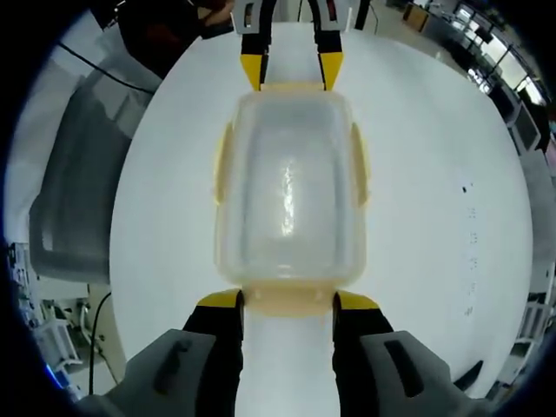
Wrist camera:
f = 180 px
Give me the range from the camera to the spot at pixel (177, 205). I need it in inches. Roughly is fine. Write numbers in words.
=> Eight inches
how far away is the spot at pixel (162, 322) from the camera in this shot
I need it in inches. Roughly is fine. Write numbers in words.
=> Seven inches
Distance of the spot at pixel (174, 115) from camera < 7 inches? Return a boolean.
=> False
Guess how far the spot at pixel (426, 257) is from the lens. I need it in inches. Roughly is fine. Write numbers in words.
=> Seven inches
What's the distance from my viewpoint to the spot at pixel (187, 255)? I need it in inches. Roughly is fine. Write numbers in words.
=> Seven inches
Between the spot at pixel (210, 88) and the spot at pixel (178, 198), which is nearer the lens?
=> The spot at pixel (178, 198)
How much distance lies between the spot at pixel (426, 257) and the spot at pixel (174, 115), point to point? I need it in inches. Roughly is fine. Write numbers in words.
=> Seventeen inches
